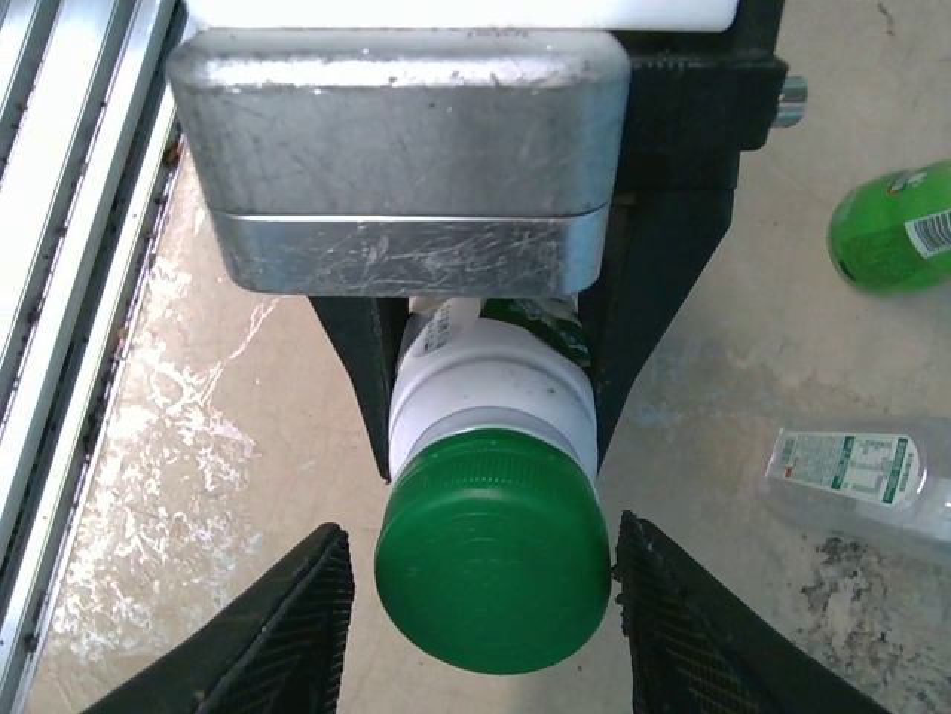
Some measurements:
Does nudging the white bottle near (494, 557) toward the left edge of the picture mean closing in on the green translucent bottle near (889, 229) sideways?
No.
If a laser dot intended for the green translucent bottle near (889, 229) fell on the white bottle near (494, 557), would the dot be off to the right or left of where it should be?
Left.
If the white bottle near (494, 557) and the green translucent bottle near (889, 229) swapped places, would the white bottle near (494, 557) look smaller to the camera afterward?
Yes.
